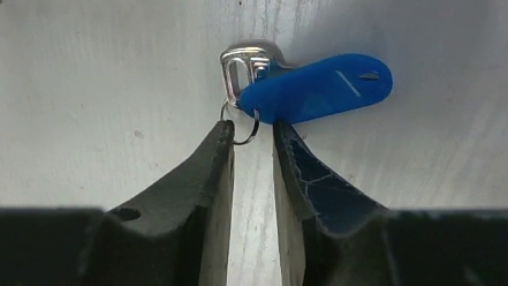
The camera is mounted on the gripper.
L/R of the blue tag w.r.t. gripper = right
